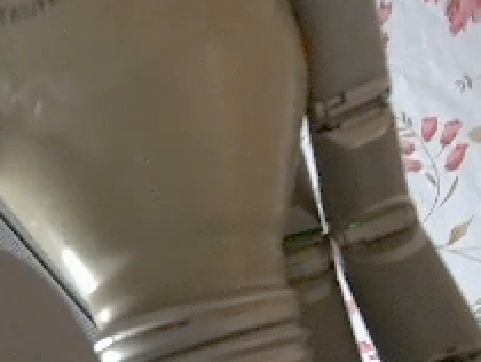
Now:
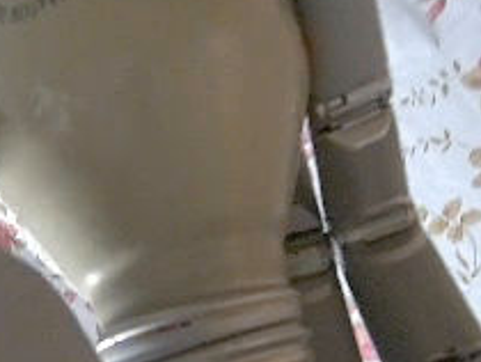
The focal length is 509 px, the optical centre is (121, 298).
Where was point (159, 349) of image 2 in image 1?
moved
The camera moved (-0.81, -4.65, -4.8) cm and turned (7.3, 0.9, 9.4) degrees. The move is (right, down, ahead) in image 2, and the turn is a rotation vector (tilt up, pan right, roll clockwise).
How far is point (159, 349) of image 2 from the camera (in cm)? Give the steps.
In image 1: it moved, so can't triangulate
Depth ~ 7.9 cm
